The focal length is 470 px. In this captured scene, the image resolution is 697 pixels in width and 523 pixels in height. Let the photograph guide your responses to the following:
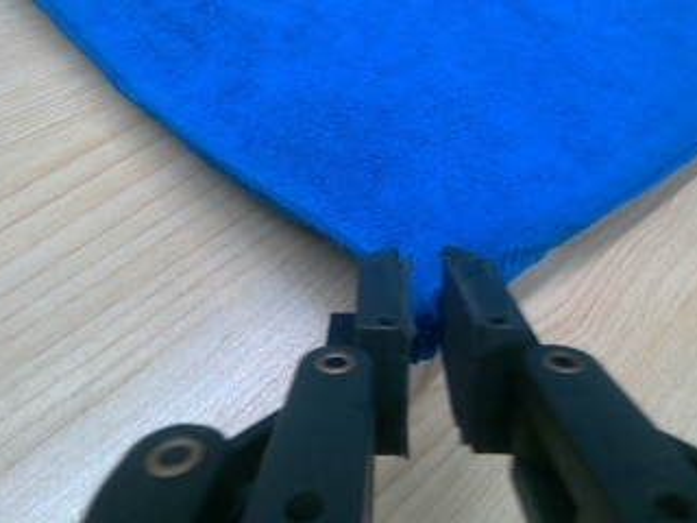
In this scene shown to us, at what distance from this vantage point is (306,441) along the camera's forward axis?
5.7 cm

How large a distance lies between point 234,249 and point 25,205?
67 millimetres

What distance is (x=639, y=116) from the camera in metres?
0.18

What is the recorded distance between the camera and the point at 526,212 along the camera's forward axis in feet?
0.52

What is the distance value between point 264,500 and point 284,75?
0.16m

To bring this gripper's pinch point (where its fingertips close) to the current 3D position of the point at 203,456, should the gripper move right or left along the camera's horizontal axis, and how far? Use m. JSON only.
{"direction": "left", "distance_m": 0.033}

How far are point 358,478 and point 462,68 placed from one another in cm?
17.3

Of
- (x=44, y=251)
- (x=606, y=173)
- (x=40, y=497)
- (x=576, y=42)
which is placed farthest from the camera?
(x=576, y=42)

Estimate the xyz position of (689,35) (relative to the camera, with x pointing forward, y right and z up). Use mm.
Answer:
(206, 156, 103)

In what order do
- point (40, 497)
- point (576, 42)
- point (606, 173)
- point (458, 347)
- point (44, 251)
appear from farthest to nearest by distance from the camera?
point (576, 42)
point (606, 173)
point (44, 251)
point (40, 497)
point (458, 347)

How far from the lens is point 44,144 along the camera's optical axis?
0.16 m

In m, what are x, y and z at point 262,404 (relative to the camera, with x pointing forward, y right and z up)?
(0.130, -0.023, -0.039)

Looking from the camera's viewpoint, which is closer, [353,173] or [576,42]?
[353,173]

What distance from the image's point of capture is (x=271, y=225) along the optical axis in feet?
0.51

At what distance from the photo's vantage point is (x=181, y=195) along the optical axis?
158 mm

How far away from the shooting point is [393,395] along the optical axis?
0.08 m

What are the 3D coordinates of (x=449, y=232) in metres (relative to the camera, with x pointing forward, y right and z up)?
(0.149, 0.032, 0.009)

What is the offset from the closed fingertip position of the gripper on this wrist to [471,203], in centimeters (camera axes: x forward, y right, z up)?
(4.5, 2.6, 2.7)

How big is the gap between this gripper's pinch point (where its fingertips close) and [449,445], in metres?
0.05

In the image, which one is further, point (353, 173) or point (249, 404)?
point (353, 173)

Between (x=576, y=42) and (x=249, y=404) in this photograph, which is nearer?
(x=249, y=404)

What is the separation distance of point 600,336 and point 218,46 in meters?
0.17

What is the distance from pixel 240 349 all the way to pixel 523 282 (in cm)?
8.9

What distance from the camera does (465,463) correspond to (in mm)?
126

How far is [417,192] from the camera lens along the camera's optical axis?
15.9 cm

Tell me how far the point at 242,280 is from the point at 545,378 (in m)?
0.10

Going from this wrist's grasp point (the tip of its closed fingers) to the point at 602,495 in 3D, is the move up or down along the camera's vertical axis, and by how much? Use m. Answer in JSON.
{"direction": "down", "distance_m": 0.017}
